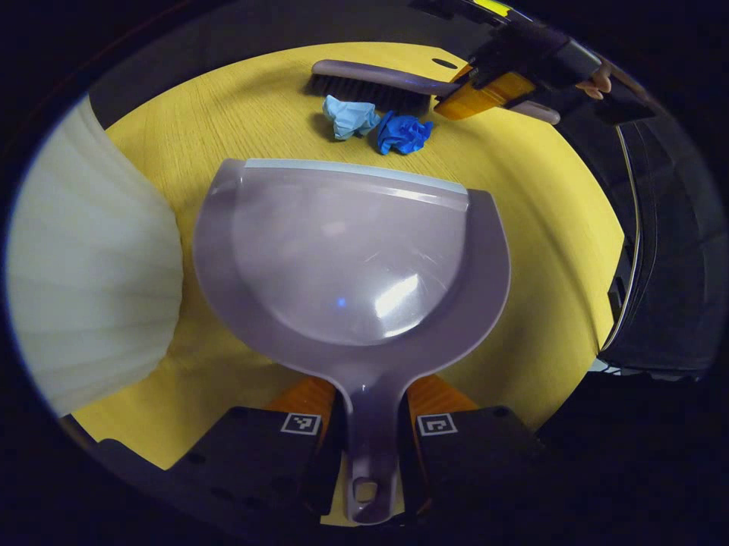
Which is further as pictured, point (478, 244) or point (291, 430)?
point (478, 244)

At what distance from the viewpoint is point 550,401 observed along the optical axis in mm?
216

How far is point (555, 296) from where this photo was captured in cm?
23.5

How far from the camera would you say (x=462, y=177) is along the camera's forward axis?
0.753 ft

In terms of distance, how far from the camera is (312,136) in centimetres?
20.7

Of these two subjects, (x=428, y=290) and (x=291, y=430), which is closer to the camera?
(x=291, y=430)

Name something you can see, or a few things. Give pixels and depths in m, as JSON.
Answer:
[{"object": "dustpan", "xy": [350, 250], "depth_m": 0.164}, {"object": "yellow desktop", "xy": [544, 227], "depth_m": 0.245}]

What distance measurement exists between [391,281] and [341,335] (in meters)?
0.05

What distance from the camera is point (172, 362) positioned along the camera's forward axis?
156 mm

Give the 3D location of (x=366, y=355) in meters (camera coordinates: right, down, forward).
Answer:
(0.001, 0.054, 0.134)

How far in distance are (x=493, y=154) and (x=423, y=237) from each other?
8.00 inches

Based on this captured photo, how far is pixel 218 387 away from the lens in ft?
0.53

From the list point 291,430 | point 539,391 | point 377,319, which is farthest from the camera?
point 539,391

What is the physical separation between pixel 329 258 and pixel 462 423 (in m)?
0.13

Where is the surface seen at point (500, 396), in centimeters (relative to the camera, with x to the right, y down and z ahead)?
(14.8, 15.2, 20.3)

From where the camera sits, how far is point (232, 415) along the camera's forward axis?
0.07 meters

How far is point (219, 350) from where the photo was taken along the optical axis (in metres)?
0.17

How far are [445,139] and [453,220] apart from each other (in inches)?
5.74
